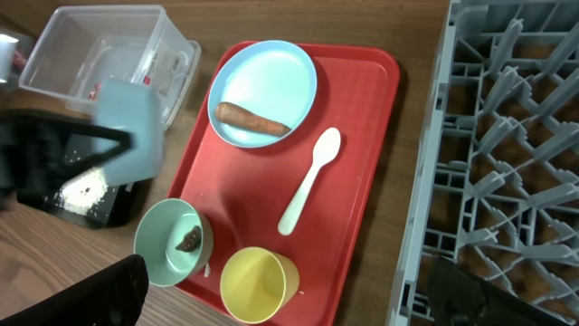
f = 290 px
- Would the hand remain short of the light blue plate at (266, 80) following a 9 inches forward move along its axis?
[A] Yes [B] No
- A
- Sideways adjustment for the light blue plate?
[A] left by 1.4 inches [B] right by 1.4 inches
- A
